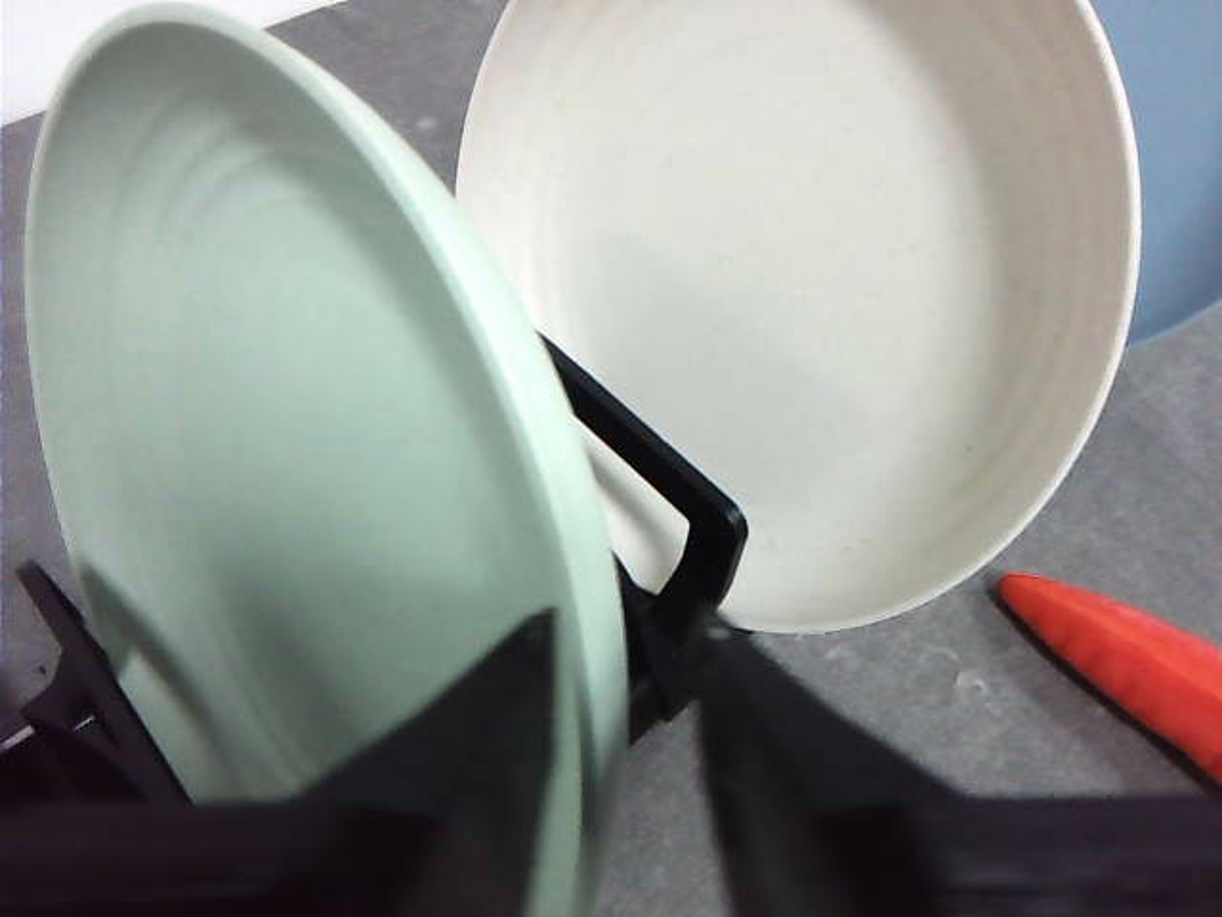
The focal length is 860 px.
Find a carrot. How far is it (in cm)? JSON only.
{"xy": [1148, 663], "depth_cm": 26.1}
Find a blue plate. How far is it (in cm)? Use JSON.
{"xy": [1165, 42], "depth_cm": 27.6}
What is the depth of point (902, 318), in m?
0.215
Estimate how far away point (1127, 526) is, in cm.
31.7
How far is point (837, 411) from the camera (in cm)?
23.1
